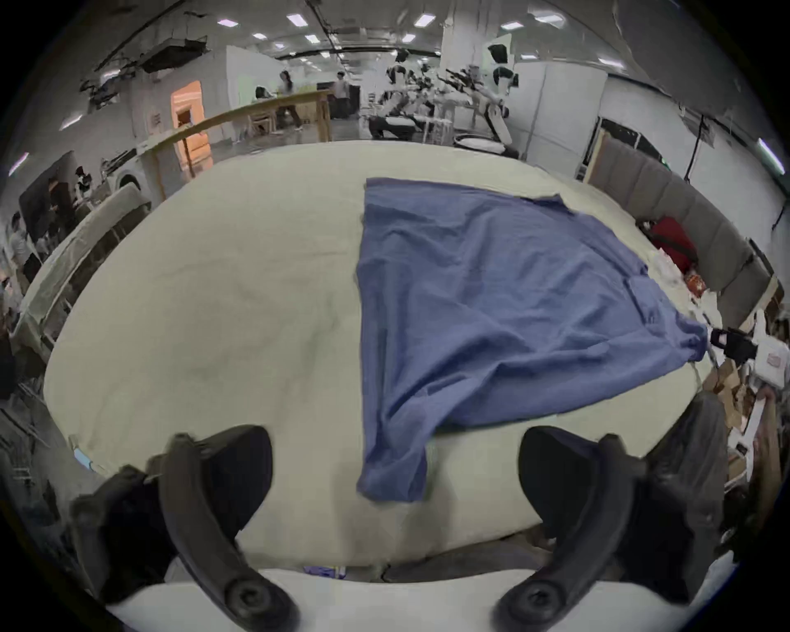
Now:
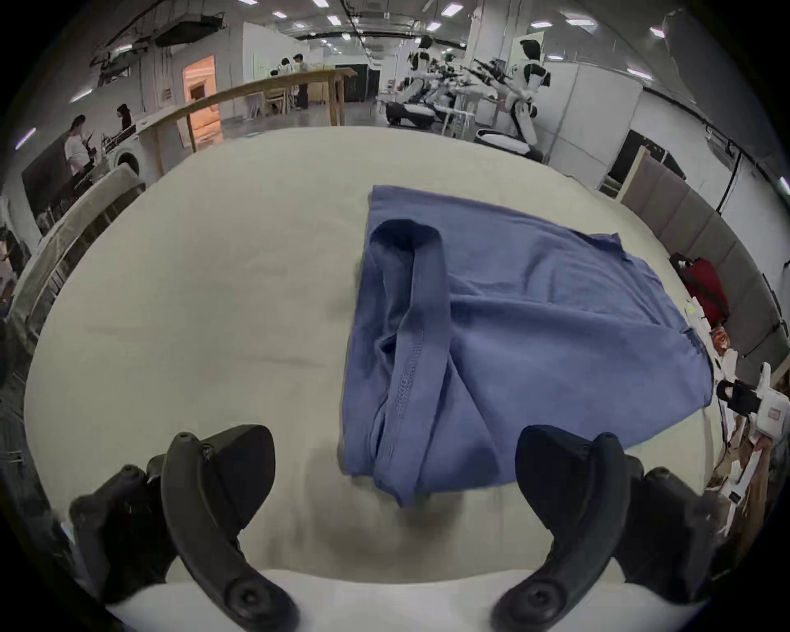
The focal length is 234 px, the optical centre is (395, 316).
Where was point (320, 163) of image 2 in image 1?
[326, 169]
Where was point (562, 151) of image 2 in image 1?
[537, 147]
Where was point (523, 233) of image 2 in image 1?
[475, 198]
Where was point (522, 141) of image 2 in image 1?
[497, 141]
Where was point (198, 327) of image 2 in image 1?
[265, 250]
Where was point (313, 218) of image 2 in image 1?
[331, 198]
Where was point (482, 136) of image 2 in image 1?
[460, 141]
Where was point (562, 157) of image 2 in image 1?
[537, 153]
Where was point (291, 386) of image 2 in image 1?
[334, 262]
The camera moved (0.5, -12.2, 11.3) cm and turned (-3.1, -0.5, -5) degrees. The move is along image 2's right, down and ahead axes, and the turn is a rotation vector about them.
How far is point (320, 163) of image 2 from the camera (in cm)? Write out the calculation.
In image 1: (326, 169)
Lens distortion: too large to triangulate
Estimated depth ≈ 36.7 cm
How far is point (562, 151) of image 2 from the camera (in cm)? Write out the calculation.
In image 1: (537, 147)
Lens distortion: too large to triangulate
Estimated depth ≈ 196.8 cm
